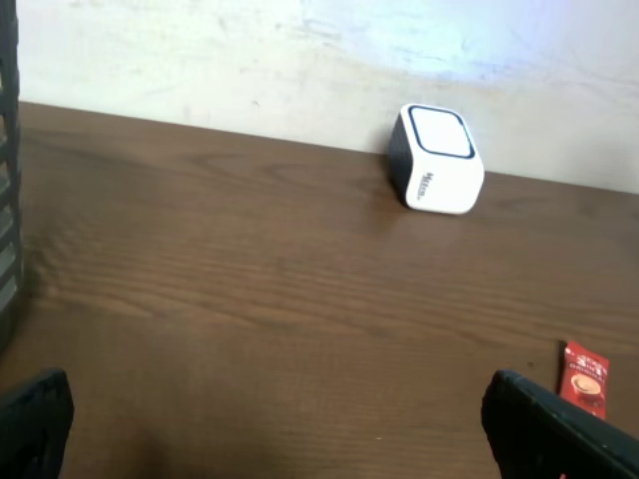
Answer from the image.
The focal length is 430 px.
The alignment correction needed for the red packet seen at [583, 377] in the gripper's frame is 24 cm to the right and 17 cm down.
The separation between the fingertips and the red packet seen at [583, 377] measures 34 cm.
